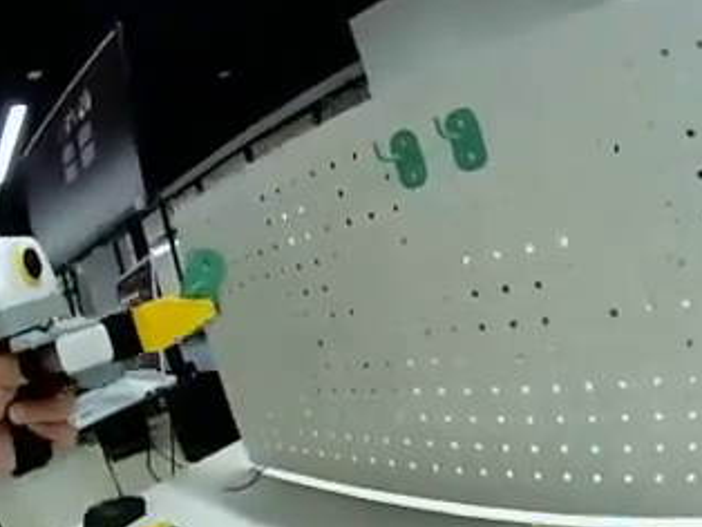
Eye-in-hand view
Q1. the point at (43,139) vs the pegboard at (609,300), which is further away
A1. The point at (43,139).

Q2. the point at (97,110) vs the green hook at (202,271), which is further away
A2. The point at (97,110).

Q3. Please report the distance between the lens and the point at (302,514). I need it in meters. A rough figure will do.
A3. Approx. 0.46 meters.

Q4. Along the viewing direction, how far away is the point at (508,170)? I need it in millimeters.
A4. Approx. 314 millimeters.

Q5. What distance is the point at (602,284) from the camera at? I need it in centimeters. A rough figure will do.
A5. Approx. 29 centimeters.

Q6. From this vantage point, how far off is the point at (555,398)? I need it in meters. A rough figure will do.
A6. Approx. 0.32 meters.

